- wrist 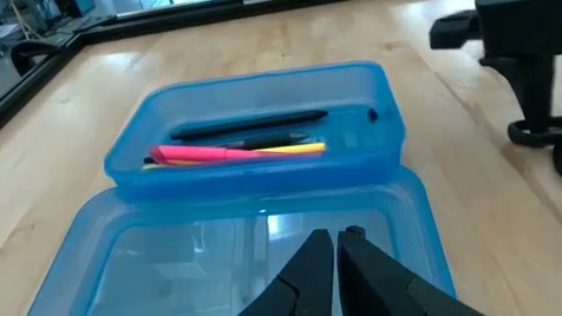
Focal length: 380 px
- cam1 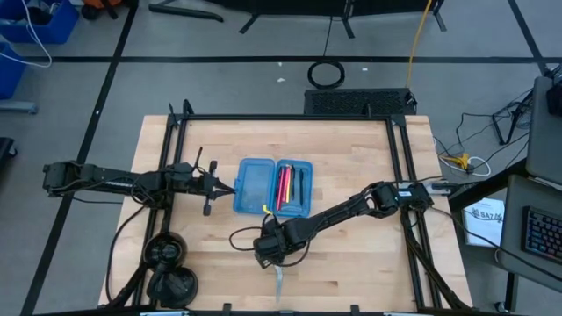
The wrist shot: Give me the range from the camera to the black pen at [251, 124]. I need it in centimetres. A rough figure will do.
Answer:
35 centimeters
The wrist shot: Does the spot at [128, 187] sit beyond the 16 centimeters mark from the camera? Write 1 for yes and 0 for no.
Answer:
1
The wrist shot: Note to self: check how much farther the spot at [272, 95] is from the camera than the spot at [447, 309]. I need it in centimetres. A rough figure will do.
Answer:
31 centimeters
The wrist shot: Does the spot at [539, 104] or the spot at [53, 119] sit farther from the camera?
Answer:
The spot at [53, 119]
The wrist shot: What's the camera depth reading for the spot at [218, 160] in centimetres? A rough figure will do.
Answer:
30 centimeters
